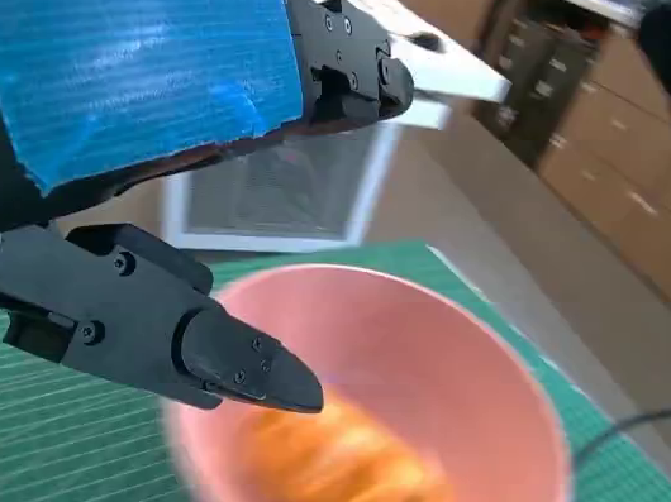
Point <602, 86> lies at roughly 2.2 m from the camera.
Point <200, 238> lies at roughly 1.3 m from the camera.
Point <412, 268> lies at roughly 0.5 m from the camera.
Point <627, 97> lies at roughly 2.1 m from the camera.
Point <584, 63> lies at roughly 2.4 m from the camera.
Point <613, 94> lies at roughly 2.2 m from the camera.
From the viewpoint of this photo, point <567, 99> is 2.5 m away.
